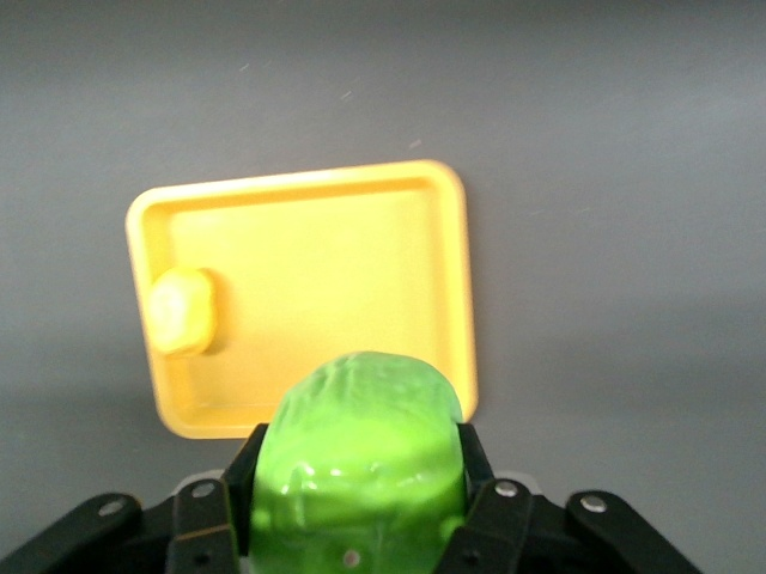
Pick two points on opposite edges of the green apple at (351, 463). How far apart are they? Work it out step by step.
True size: about 5.9 cm
Edges: (257, 463), (463, 463)
Size in pixels = 463 - 257 = 206 px
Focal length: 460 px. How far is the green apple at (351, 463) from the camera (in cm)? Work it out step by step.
Distance = focal length * true size / size in pixels = 460 * 5.9 / 206 = 13.2 cm
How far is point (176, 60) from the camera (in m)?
0.45
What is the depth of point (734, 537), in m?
0.47
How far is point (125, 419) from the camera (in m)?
0.52
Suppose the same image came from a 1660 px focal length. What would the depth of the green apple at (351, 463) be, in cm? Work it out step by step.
Distance = focal length * true size / size in pixels = 1660 * 5.9 / 206 = 47.5 cm
